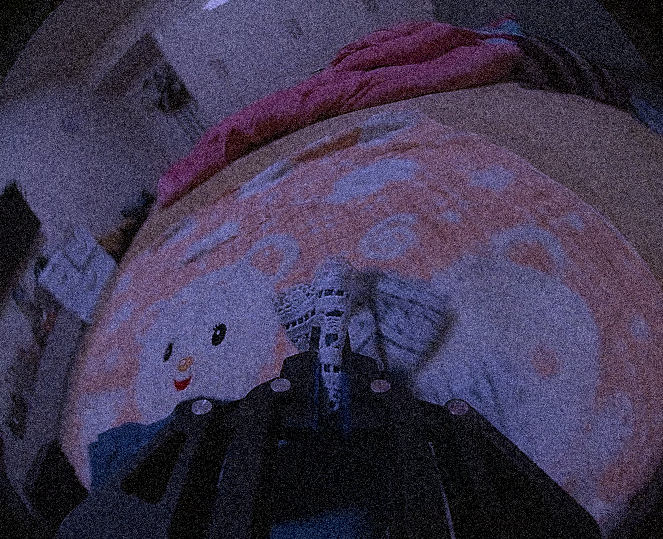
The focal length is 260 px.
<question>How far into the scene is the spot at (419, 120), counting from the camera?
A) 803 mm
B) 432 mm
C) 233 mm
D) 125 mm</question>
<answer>B</answer>
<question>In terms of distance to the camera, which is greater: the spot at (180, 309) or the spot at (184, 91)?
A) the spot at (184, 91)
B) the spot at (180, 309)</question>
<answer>A</answer>
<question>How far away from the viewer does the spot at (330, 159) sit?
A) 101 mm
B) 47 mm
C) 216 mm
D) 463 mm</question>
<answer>D</answer>
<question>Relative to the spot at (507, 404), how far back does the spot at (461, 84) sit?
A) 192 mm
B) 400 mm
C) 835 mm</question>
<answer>B</answer>
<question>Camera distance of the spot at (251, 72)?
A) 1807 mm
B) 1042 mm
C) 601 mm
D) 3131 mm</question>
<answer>A</answer>
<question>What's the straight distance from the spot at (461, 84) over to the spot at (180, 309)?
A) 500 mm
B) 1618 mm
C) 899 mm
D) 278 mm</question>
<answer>C</answer>
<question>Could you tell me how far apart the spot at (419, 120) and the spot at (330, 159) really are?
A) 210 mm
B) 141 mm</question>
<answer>A</answer>
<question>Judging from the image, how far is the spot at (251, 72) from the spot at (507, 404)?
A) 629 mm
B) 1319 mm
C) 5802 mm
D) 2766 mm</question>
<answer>D</answer>
